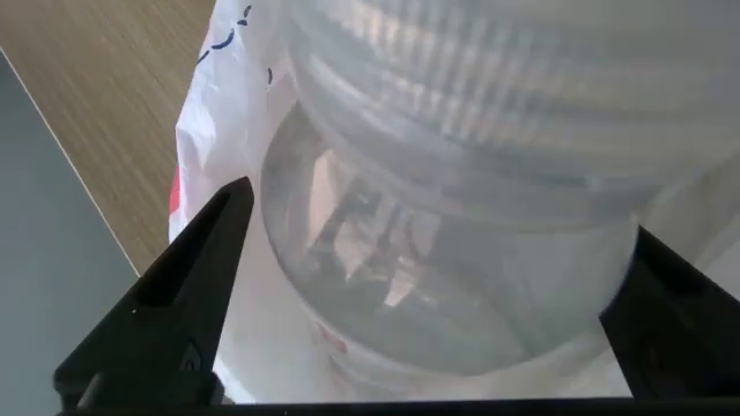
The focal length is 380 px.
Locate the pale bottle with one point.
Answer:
[464,231]

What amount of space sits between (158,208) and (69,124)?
0.10 m

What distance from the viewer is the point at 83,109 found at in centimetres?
26.6

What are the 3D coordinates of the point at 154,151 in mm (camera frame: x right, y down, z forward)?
(-144, -35, 252)

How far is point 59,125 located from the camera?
0.26m

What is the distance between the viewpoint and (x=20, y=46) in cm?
29.2

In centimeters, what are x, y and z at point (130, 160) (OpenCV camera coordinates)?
(-15.8, -3.0, 24.8)

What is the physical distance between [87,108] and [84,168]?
0.05 m

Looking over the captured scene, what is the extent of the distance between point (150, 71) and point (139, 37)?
0.140 feet

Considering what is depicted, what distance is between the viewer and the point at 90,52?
29.3cm

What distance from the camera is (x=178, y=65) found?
29.2 centimetres

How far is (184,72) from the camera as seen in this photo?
289mm

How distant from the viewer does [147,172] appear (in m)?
0.24

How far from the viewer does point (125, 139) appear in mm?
256
